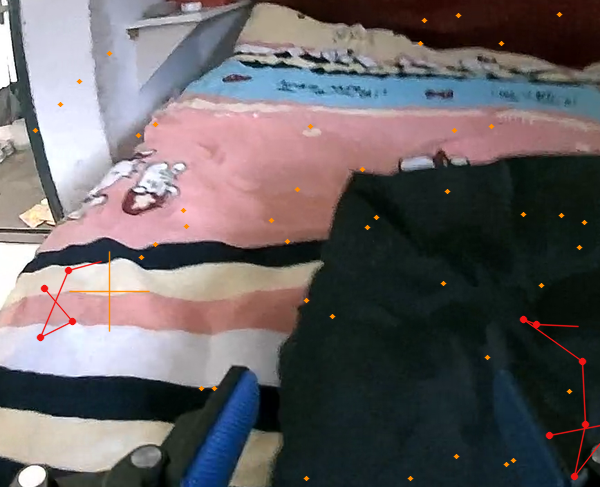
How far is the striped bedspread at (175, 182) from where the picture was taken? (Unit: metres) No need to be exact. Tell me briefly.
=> I'd estimate 0.55 meters.
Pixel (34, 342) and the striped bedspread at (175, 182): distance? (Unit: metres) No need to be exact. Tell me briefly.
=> approx 0.29 meters
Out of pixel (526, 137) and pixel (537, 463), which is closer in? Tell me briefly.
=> It looks like pixel (537, 463) is nearer.
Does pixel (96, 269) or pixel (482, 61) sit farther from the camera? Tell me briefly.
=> Pixel (482, 61) is deeper.
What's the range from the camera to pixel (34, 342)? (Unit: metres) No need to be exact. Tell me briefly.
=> 0.33 meters from the camera.
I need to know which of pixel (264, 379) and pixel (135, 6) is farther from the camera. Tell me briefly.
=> It's pixel (135, 6).
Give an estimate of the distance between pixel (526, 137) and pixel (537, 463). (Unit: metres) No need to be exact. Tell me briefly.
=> My estimate is 0.80 meters.
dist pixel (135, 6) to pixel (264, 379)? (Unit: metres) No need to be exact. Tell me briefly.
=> That's roughly 1.21 meters.
